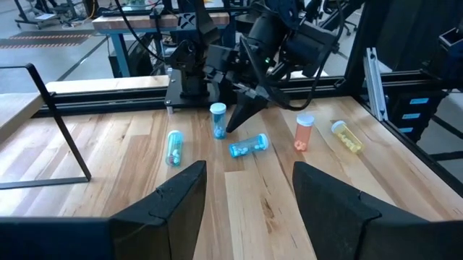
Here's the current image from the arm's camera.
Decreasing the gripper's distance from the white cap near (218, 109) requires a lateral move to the left.
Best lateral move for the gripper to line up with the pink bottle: right.
